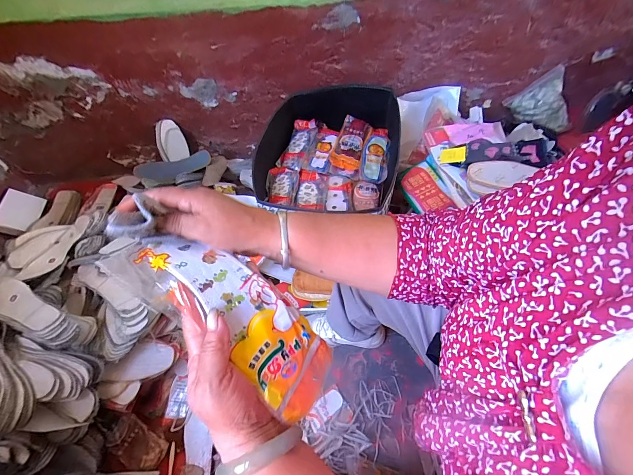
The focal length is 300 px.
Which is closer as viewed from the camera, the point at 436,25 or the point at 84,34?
the point at 84,34

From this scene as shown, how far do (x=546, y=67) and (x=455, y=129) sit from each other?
773 mm

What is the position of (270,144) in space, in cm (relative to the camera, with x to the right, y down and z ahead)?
(-15.8, -31.7, 103.4)

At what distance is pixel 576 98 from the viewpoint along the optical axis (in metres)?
1.24

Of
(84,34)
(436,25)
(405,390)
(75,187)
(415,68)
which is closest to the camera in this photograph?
(405,390)

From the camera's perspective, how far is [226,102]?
105.2 centimetres

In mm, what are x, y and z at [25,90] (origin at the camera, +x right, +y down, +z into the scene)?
(-883, -447, 917)

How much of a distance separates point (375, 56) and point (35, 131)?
1170 mm

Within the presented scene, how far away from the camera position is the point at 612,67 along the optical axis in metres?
1.17

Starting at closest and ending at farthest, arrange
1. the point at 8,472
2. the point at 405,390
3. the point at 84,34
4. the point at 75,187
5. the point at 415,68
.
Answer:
the point at 8,472
the point at 405,390
the point at 84,34
the point at 415,68
the point at 75,187

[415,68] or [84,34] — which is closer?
[84,34]

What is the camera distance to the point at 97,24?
2.736ft

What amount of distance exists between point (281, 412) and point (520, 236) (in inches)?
9.51

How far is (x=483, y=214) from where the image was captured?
10.87 inches

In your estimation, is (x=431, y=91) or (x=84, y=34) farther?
(x=431, y=91)

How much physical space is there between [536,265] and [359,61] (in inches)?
38.96

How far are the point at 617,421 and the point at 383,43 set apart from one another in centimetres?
108.1

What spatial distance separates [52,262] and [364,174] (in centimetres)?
83.5

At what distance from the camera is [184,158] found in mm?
1093

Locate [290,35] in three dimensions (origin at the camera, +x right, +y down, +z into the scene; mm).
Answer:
(-79, -612, 916)

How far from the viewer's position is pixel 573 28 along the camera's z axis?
40.26 inches

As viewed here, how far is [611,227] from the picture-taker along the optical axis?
6.97 inches

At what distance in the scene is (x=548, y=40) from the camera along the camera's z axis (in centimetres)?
104.7
